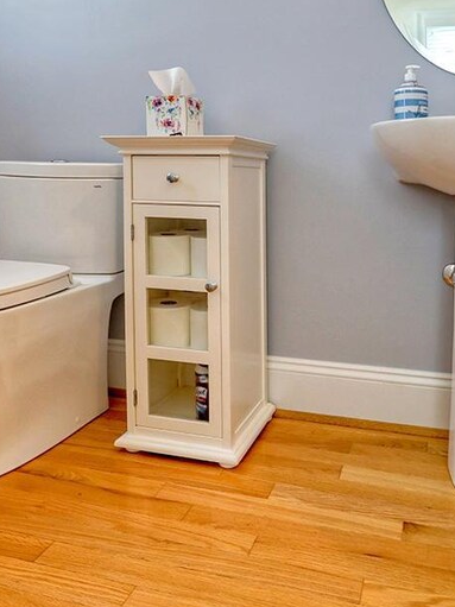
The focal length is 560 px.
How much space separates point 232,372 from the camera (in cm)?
142

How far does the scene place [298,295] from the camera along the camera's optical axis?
64.6 inches

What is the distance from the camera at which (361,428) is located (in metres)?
1.61

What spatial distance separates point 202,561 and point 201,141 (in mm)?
873

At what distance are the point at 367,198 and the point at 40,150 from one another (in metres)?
1.12

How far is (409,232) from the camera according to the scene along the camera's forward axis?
1.49 metres

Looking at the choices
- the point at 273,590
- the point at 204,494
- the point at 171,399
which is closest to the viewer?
the point at 273,590

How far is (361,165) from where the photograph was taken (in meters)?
1.50

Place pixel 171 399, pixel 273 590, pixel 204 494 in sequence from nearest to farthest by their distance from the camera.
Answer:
1. pixel 273 590
2. pixel 204 494
3. pixel 171 399

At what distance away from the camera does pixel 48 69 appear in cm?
184

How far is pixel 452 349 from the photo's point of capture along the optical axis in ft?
4.93

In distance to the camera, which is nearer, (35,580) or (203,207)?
(35,580)

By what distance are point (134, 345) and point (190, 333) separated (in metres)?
0.15

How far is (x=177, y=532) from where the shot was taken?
119 cm

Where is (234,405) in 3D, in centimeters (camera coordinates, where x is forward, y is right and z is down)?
(145, 2, 25)

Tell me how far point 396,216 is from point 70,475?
106 cm

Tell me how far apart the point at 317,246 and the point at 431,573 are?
2.80 feet

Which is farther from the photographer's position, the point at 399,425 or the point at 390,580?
the point at 399,425

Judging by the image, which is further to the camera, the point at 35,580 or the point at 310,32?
the point at 310,32

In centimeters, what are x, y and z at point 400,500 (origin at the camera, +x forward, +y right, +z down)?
(127, 38, 43)

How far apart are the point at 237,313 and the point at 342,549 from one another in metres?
0.57

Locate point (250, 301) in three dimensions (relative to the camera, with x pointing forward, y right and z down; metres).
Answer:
(1.52, 0.06, -0.01)

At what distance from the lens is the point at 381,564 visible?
3.51 feet
